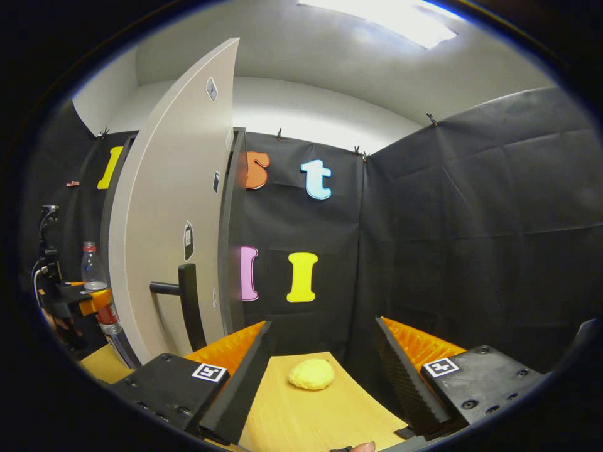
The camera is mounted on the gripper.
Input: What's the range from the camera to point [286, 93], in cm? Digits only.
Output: 127.3
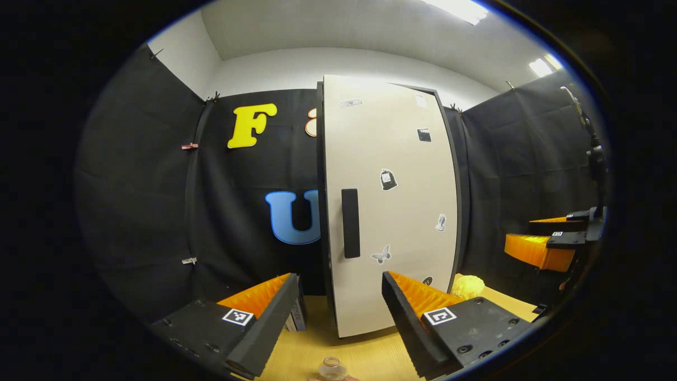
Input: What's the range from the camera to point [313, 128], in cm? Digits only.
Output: 91.4
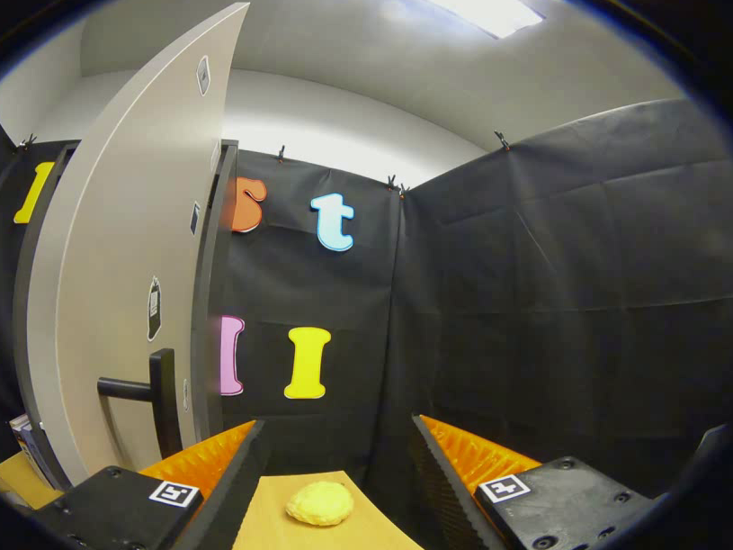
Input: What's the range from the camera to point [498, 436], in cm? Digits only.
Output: 57.5
